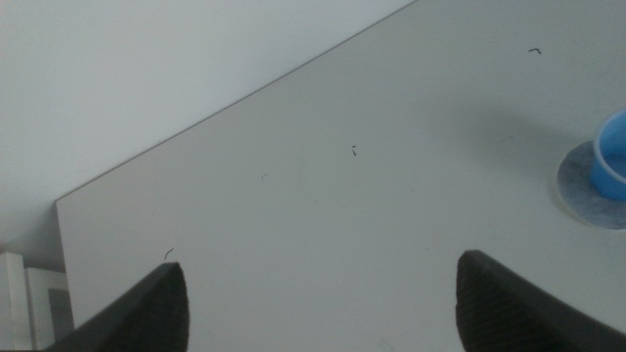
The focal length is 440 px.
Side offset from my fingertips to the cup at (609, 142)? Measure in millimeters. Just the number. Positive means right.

257

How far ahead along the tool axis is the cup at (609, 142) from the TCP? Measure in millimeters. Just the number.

270

